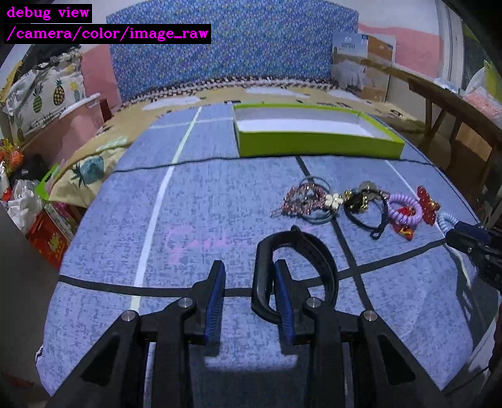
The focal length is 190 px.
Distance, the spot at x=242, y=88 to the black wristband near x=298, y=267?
44.4 in.

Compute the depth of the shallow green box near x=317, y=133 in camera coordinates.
8.4 in.

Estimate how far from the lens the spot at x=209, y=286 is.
3.6 in.

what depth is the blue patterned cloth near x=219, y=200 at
7.0 in.

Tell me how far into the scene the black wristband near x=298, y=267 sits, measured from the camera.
5.0 in.

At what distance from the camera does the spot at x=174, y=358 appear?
1.8 in.

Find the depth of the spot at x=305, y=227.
6.0 in.

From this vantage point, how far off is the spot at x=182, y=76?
41.8 in.

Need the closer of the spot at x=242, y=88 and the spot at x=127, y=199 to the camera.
The spot at x=127, y=199.

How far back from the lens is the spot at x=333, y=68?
43.1 in.

